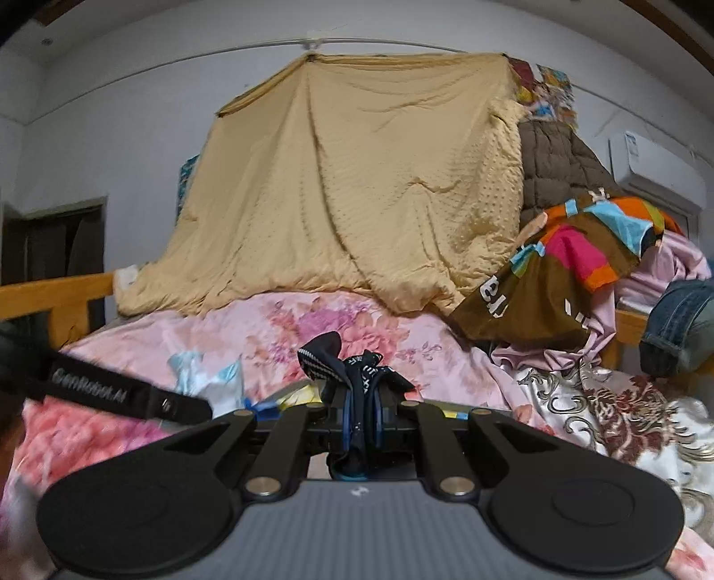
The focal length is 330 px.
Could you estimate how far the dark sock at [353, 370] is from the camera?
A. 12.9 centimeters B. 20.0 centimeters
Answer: A
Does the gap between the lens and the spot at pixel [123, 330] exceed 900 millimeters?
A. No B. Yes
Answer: A
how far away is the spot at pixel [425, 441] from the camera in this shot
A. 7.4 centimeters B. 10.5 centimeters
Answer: A
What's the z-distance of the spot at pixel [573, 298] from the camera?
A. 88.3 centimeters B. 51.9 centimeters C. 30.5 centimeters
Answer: B
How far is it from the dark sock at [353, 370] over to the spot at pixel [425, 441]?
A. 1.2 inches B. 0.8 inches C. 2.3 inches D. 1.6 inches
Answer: C
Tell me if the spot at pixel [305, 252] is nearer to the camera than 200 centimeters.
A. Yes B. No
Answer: A
